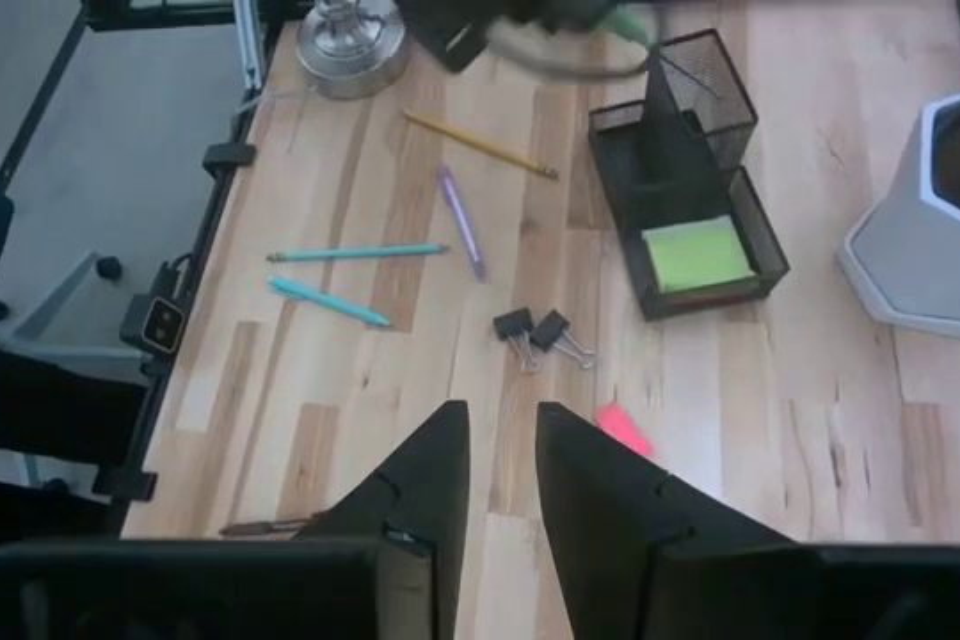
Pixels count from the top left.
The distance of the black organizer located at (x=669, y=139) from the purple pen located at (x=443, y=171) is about 217 millimetres.
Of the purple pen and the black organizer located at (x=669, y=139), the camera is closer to the black organizer.
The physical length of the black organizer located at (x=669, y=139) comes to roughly 217 millimetres.
